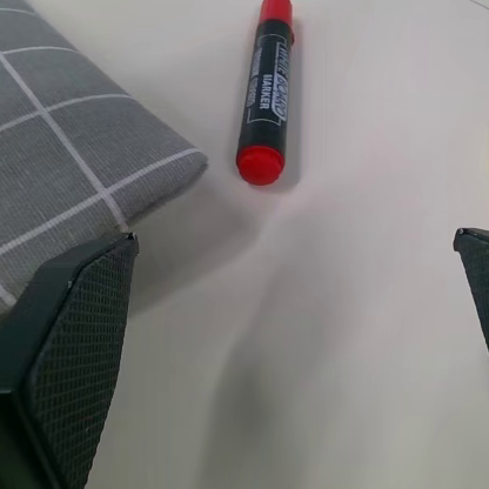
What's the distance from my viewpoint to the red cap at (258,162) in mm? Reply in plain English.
The depth at the red cap at (258,162) is 169 mm.
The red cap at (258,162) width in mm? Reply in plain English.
The physical width of the red cap at (258,162) comes out to 17 mm.
